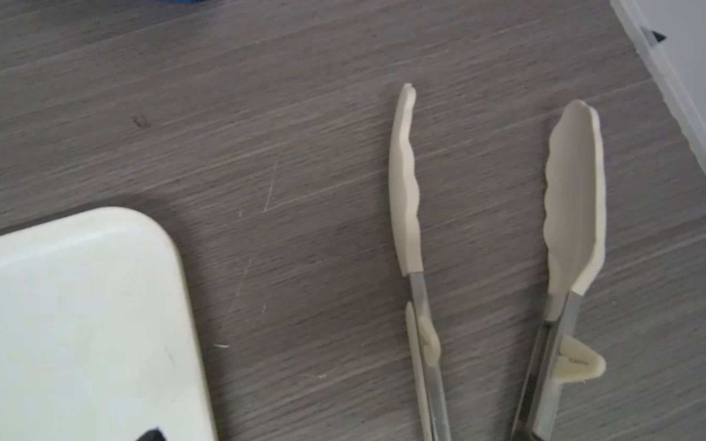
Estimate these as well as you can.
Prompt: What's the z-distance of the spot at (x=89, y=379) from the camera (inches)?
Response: 6.3 inches.

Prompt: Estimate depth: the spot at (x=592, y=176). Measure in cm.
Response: 17.2 centimeters.

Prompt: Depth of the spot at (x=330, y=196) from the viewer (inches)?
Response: 7.7 inches.

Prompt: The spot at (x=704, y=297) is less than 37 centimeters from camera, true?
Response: Yes.

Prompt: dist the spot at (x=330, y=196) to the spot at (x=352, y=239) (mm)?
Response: 25 millimeters.

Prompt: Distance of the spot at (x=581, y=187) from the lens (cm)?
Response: 18.0 centimeters.

